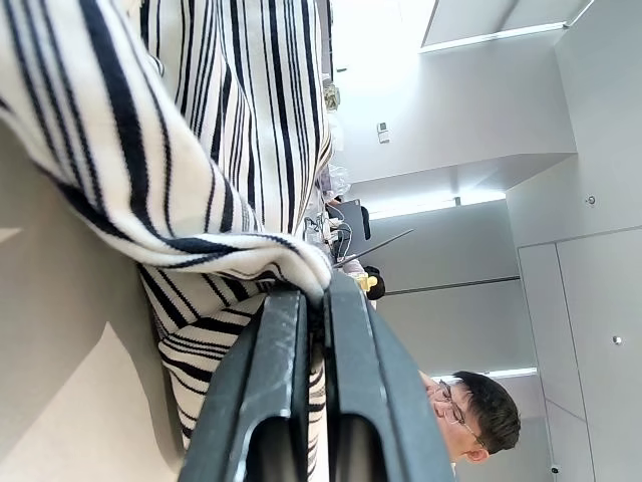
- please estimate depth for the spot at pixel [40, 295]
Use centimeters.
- 7.9cm
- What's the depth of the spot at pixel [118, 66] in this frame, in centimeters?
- 6.4cm
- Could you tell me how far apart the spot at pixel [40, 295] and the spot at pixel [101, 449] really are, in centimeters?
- 5.3cm
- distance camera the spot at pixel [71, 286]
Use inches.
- 3.4in
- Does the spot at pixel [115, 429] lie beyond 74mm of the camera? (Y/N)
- Y
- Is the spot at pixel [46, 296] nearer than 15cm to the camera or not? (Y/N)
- Y
